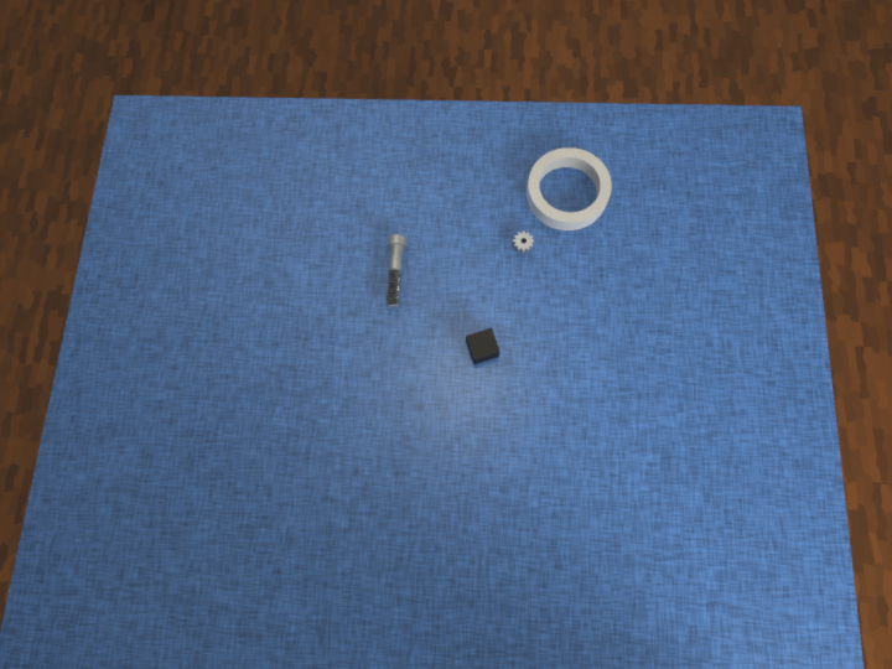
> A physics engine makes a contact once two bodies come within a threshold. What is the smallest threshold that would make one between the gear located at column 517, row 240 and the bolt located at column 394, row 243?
131 mm
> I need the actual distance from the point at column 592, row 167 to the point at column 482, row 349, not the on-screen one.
275 mm
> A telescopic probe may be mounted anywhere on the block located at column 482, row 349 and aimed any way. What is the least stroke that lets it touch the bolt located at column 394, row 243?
91 mm
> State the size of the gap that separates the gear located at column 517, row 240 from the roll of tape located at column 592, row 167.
28 mm
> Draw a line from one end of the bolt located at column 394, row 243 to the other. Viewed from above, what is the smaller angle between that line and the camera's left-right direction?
87°
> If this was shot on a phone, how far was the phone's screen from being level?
15°
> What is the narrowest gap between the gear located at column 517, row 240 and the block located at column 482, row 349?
109 mm
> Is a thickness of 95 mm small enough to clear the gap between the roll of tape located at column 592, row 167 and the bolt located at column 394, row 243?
Yes
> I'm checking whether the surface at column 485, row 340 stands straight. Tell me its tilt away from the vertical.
90°
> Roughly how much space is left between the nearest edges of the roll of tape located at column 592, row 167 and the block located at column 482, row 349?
159 mm
